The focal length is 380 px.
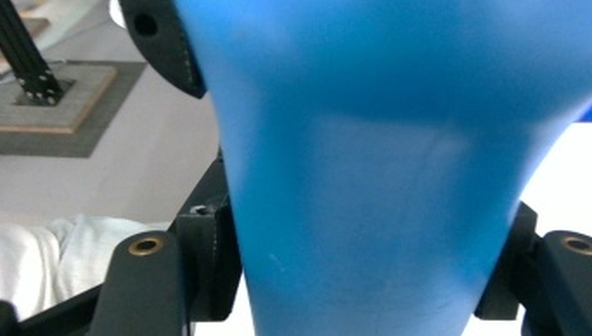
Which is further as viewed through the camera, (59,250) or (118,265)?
(59,250)

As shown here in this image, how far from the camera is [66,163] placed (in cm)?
129.4

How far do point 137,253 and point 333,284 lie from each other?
0.118 ft

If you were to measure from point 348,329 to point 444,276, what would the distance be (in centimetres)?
2.2

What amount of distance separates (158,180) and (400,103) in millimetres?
1275

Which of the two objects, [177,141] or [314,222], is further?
[177,141]

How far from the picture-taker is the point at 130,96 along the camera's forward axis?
5.110 ft

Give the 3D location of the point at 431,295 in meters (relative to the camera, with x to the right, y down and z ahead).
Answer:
(0.024, 0.022, 0.066)

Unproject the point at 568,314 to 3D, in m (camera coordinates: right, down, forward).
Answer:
(0.041, 0.022, 0.056)

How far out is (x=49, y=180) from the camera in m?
1.239

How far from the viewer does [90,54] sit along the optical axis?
1.791 metres

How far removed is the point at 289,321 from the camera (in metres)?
0.075

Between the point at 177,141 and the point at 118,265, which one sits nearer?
the point at 118,265

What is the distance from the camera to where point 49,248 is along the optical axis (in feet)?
1.344

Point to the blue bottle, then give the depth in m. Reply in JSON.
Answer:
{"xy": [390, 148], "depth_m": 0.043}

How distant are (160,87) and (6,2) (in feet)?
1.854

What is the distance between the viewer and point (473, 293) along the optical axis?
72 mm

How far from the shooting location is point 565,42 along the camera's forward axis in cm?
3.6
